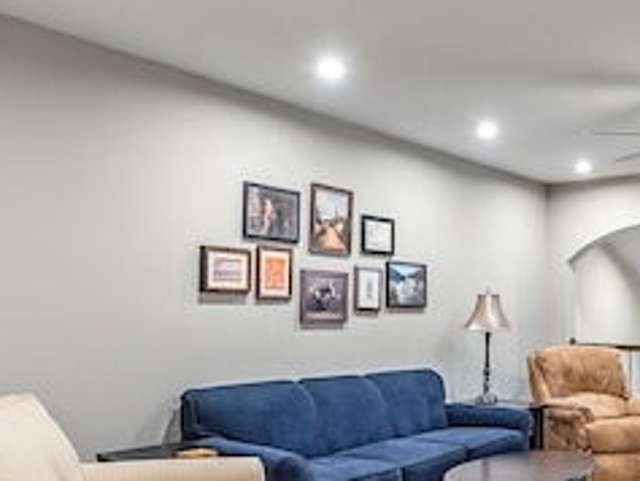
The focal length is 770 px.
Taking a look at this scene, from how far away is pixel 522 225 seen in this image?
22.2 feet

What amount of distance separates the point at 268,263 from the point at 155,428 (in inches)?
46.0

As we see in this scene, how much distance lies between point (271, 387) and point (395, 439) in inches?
36.9

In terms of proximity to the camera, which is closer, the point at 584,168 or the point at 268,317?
the point at 268,317

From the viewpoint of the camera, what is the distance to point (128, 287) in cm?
404

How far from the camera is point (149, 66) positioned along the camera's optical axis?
4.27 metres

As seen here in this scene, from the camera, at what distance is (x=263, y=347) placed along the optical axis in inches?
182

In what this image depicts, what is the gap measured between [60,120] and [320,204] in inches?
64.5

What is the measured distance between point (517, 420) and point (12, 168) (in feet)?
10.8

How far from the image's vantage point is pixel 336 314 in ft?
16.5

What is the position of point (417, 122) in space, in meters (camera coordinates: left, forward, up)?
(-0.68, 5.18, 0.76)

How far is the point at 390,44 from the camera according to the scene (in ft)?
12.4

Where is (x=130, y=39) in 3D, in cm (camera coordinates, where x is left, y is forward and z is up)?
(85, 396, 92)

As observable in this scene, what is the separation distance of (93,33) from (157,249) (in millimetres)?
1055

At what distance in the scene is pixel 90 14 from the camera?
3.68 metres

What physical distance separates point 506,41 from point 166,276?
209 cm

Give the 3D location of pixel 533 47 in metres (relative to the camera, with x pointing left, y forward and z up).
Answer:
(-1.04, 3.70, 0.92)

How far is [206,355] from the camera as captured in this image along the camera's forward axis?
4.36 m

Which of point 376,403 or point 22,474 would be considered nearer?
point 22,474

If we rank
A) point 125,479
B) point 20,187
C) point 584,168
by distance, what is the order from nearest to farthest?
point 125,479
point 20,187
point 584,168

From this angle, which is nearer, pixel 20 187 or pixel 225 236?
pixel 20 187

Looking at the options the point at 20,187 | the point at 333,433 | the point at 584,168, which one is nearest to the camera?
the point at 20,187

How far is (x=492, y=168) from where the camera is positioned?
6464 millimetres
